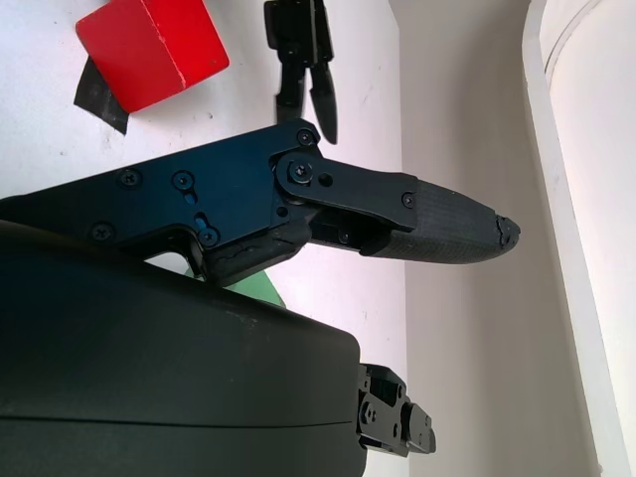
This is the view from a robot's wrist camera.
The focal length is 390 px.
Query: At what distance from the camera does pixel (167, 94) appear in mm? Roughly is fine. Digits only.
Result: 201
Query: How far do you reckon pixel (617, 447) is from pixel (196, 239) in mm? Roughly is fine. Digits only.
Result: 634
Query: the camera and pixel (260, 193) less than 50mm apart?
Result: no
